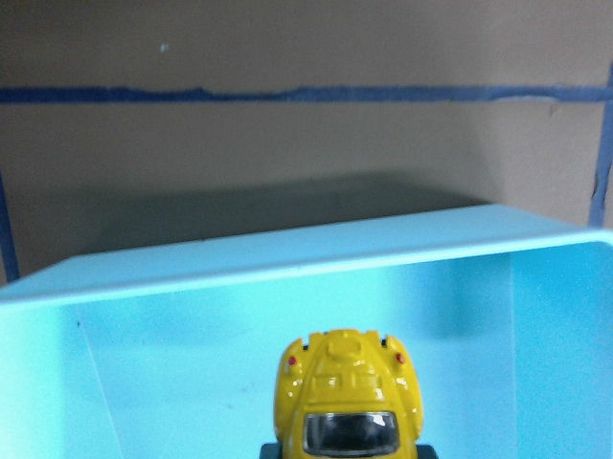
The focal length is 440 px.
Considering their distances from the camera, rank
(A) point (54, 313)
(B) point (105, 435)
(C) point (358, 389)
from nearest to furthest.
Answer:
(C) point (358, 389) → (A) point (54, 313) → (B) point (105, 435)

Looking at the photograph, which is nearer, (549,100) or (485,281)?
(549,100)

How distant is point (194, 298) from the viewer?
308mm

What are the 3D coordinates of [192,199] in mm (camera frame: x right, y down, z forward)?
(-75, -19, 290)

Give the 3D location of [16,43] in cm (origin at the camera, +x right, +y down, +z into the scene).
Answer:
(-17.7, -11.2, 26.8)

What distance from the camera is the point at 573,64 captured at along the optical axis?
0.872 feet

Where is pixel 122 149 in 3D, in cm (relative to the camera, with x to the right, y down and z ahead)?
(-11.9, -5.0, 28.3)

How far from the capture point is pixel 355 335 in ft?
0.457

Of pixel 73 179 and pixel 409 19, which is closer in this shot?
pixel 409 19

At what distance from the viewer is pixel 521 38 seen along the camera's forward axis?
0.263 meters

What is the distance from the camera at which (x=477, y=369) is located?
0.316 m

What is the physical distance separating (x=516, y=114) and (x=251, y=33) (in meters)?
0.170

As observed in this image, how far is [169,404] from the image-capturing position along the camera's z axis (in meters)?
0.329

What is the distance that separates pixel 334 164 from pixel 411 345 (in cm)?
13.9

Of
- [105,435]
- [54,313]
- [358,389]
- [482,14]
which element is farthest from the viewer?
[105,435]

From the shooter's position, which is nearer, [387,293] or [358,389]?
[358,389]

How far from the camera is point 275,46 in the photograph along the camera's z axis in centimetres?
26.7

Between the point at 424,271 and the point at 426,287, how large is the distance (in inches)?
0.46

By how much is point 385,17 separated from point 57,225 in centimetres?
24.8

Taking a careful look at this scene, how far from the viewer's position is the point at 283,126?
0.912ft

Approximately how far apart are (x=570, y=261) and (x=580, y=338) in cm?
4.2

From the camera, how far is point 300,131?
0.914 feet

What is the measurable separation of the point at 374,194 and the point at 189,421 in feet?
0.711
